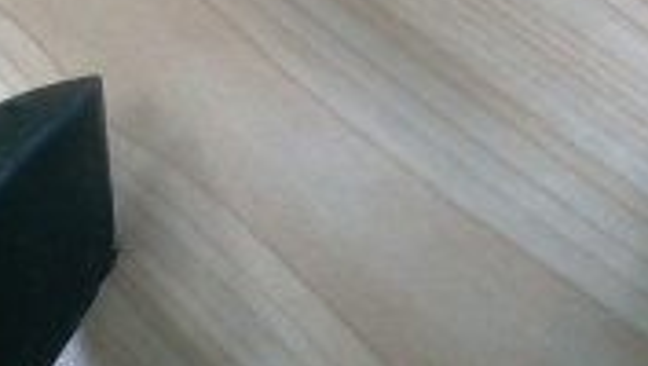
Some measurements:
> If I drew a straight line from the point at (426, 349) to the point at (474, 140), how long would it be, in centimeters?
My estimate is 3 centimeters.
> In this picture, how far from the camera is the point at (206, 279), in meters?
Its depth is about 0.10 meters.
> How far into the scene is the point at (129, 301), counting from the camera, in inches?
The camera is 4 inches from the point at (129, 301).
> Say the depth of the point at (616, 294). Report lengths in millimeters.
I'd estimate 99 millimeters.
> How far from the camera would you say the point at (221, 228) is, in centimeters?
That's 10 centimeters.
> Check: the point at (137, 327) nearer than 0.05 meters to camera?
No.
